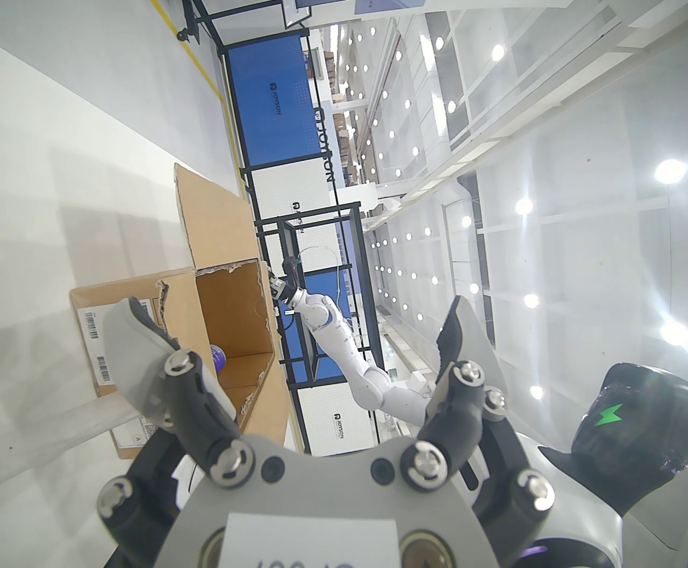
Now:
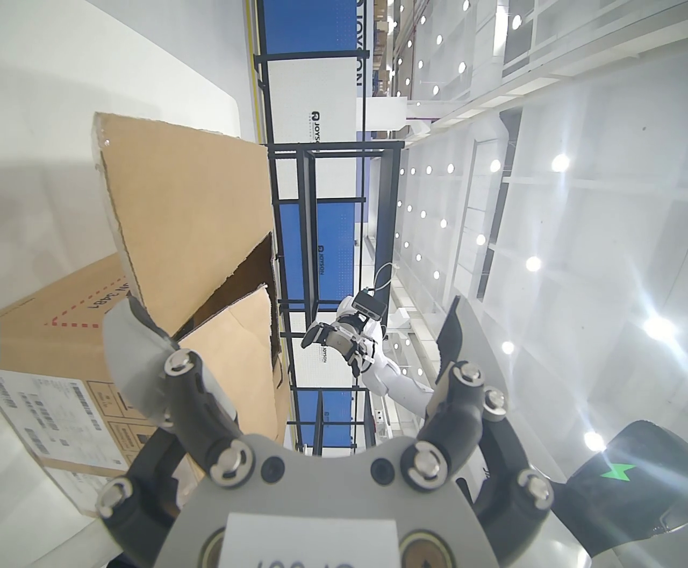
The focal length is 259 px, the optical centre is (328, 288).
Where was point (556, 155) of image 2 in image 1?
[517, 201]
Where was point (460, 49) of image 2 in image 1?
[411, 138]
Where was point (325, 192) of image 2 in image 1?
[312, 265]
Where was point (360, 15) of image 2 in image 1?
[321, 128]
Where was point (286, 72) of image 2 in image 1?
[267, 177]
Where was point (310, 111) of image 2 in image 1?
[291, 202]
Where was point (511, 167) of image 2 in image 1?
[481, 219]
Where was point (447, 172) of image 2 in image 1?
[425, 235]
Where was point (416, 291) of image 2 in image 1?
[426, 351]
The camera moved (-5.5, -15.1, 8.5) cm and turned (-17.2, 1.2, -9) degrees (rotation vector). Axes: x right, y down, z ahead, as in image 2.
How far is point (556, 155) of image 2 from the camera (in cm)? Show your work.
Match in image 1: (517, 201)
Lens distortion: too large to triangulate
Depth ~ 366.7 cm
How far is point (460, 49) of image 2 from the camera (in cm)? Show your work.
Match in image 1: (411, 138)
Lens distortion: too large to triangulate
Depth ~ 449.6 cm
